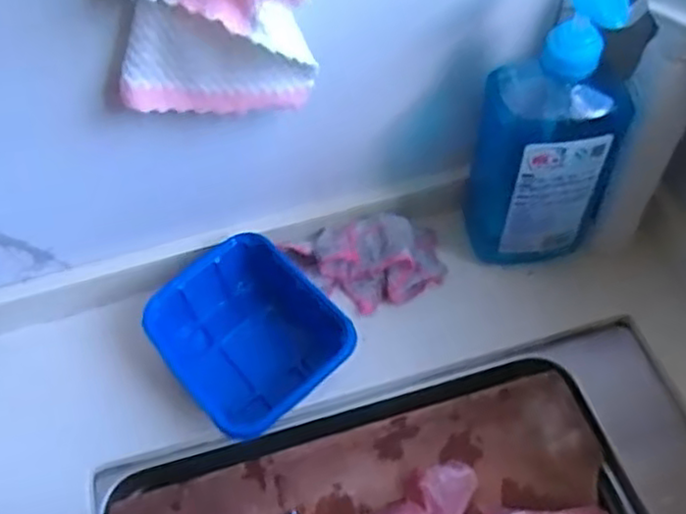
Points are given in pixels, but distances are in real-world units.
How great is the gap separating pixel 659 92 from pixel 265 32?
283mm

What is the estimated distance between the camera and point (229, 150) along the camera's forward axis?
21.18 inches

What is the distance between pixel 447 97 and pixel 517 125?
76 mm

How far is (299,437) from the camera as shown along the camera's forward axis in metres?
0.570

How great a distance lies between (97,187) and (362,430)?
0.927ft

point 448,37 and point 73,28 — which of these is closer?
point 73,28

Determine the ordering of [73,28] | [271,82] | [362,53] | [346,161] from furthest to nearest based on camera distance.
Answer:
[346,161] > [362,53] > [271,82] > [73,28]

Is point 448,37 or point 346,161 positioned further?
point 346,161

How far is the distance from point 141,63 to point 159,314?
0.696 ft

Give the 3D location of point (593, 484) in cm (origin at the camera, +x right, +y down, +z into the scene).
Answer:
(18.3, 16.6, 54.6)

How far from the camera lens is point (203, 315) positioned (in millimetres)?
606

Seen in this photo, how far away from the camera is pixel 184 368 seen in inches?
21.95

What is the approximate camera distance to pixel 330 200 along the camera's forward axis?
24.87 inches

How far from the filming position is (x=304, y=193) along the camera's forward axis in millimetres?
618

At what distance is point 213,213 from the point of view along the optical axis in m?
0.599

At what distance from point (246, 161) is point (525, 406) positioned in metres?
0.298

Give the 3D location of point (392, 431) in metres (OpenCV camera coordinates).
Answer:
(0.038, 0.137, 0.571)

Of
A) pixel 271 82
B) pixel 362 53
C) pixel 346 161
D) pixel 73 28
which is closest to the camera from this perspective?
pixel 73 28

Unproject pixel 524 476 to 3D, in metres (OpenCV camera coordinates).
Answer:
(0.135, 0.163, 0.551)

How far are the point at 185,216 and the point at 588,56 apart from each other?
0.332 m

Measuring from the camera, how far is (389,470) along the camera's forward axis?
55.6 cm

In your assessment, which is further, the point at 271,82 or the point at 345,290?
the point at 345,290

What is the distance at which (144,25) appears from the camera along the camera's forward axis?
40.2cm
